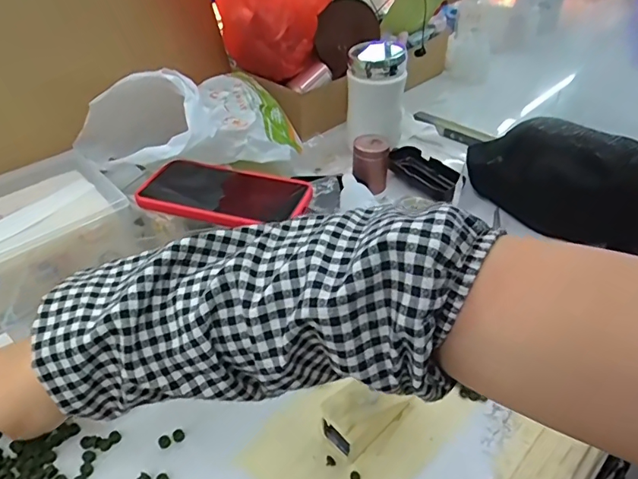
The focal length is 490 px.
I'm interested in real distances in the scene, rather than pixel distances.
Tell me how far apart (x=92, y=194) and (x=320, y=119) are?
34.8cm

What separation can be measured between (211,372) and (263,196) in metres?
0.529

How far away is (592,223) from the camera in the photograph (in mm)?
538

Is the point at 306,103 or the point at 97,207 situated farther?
the point at 306,103

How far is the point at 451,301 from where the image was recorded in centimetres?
23.5

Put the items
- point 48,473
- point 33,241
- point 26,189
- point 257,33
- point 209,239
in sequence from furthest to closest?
point 257,33 → point 26,189 → point 33,241 → point 48,473 → point 209,239

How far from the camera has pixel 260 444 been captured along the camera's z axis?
0.376 m

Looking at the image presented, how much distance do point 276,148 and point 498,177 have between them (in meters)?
0.268

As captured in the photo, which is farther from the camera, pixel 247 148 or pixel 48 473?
pixel 247 148

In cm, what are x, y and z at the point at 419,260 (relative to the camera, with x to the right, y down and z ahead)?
(4.6, 1.0, 22.3)

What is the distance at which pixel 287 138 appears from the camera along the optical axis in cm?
60.4

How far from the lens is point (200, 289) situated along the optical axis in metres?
0.284

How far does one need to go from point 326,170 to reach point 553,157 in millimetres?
277

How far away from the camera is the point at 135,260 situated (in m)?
0.324

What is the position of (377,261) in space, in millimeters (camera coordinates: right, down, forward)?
(28, 11, 234)

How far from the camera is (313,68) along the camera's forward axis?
2.341ft

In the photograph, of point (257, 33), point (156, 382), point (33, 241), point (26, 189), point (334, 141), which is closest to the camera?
point (156, 382)

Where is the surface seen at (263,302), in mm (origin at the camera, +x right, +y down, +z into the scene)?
(-30, 34, 258)

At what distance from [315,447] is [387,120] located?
45.6cm

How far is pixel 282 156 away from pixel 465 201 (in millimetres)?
247

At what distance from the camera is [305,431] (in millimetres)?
385

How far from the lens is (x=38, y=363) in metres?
0.282

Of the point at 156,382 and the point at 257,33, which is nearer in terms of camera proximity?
the point at 156,382
